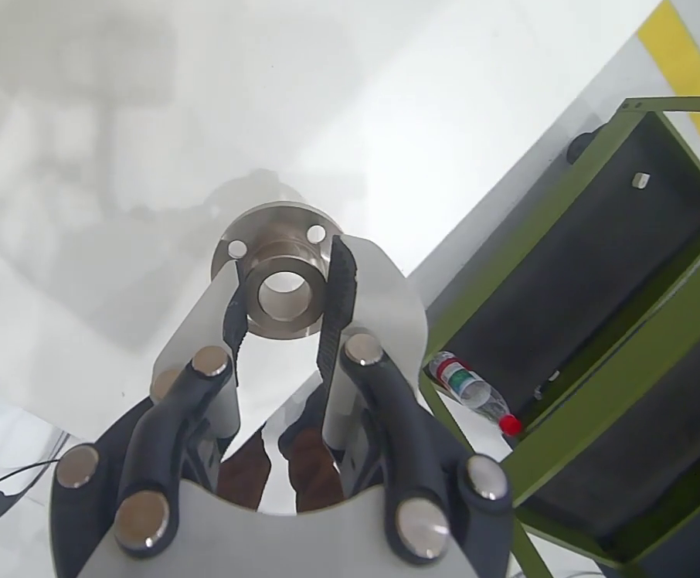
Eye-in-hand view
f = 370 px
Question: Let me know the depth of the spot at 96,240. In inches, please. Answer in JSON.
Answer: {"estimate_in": 6.3}

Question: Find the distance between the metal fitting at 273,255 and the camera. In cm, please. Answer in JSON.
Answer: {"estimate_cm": 12.0}

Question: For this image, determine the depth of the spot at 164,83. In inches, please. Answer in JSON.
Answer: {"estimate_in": 5.5}

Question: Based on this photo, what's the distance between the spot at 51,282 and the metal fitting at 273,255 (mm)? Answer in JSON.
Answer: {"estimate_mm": 132}

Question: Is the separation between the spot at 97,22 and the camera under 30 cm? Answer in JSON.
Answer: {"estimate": true}

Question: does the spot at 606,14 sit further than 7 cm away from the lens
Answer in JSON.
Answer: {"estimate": true}

